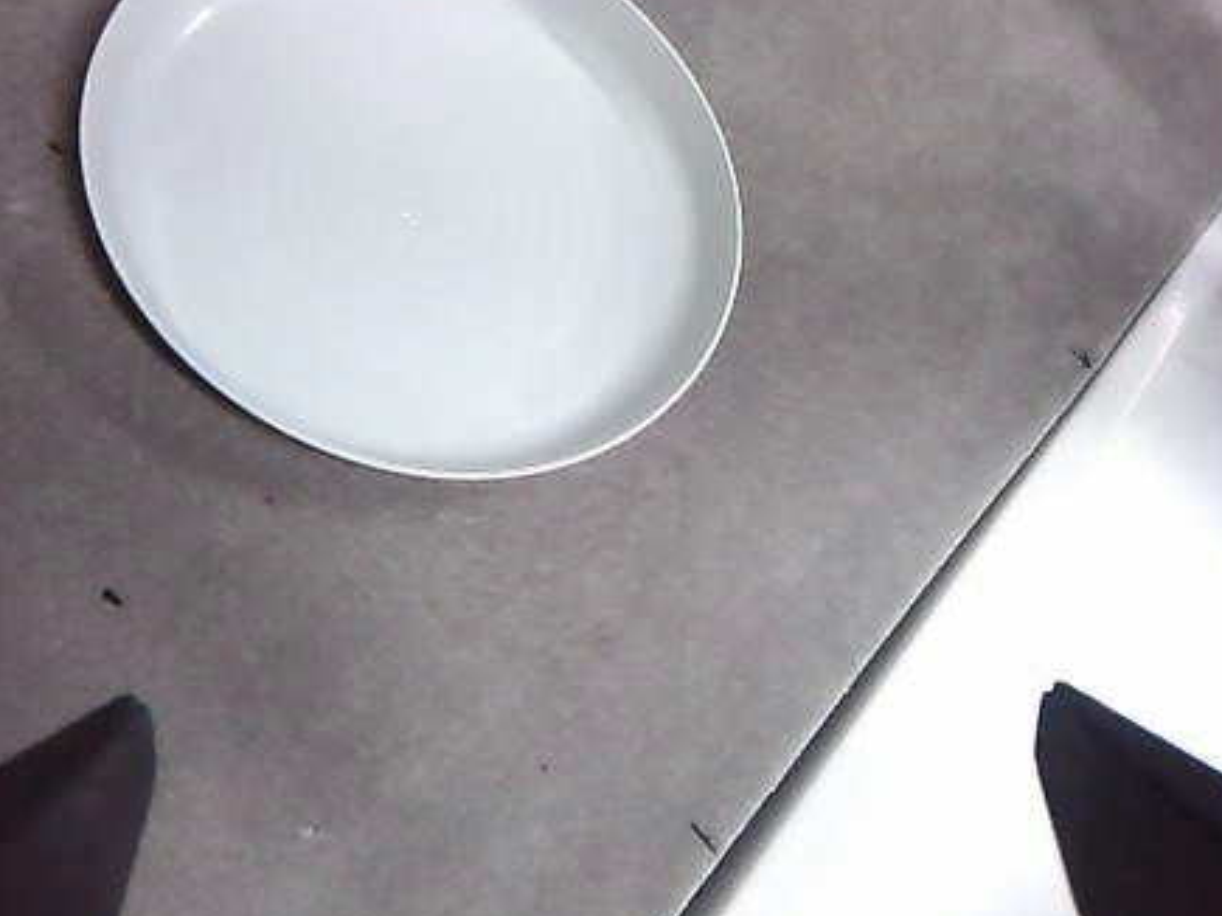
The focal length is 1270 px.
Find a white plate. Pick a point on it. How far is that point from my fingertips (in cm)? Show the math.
Where the fingertips would meet: at (610, 723), depth ≈ 12.3 cm
White plate: at (414, 178), depth ≈ 36.9 cm
Ahead = object depth − fingertip depth = 36.9 − 12.3 = 24.6 cm
Right of the fingertips ≈ -5.5 cm
Down from the fingertips ≈ -9.9 cm
Total distance = √(ahead² + right² + down²) = √(24.6² + (-5.5)² + (-9.9)²) = 27.1 cm
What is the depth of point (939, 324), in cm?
42.5
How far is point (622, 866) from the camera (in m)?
0.32
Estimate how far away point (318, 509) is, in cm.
32.7
